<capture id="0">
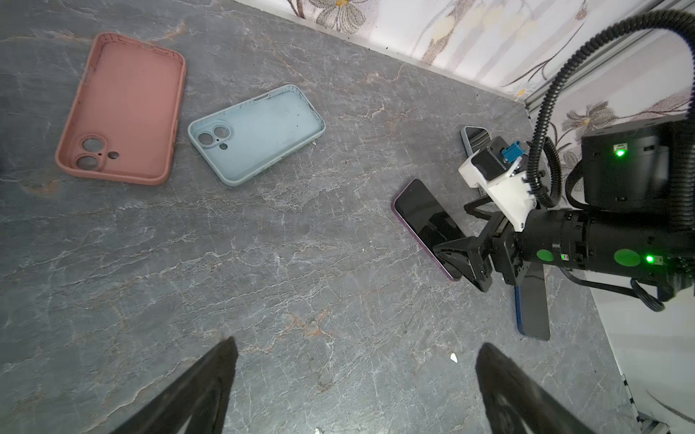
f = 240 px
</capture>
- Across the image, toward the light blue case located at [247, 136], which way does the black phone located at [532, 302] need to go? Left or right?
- left
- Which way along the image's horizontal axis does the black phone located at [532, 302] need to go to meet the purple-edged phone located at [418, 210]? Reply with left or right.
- left
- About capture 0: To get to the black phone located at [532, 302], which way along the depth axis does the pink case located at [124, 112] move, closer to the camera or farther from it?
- farther
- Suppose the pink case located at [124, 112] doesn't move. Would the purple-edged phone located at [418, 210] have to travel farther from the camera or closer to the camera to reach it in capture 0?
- closer
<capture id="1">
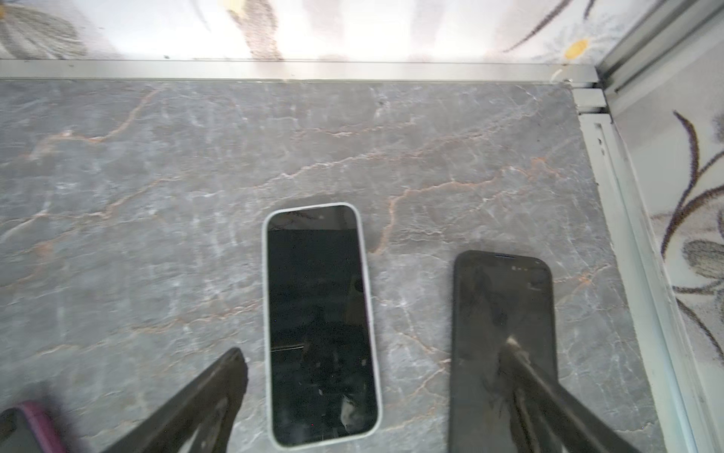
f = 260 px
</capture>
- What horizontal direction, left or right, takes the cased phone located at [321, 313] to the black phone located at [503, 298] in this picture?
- right
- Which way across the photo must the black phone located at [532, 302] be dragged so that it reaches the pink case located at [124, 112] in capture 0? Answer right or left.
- left
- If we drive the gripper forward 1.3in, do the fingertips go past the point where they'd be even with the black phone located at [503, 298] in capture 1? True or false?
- false
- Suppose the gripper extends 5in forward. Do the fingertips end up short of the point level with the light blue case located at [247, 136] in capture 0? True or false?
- true
